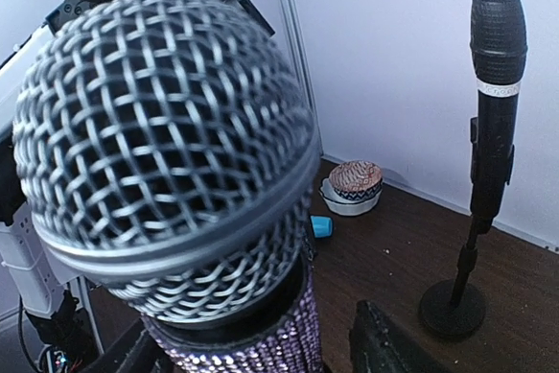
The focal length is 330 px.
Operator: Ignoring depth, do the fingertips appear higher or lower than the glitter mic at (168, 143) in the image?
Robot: lower
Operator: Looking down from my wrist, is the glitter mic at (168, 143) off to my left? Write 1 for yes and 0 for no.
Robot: 1
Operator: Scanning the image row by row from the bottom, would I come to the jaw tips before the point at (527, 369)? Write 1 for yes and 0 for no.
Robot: 0
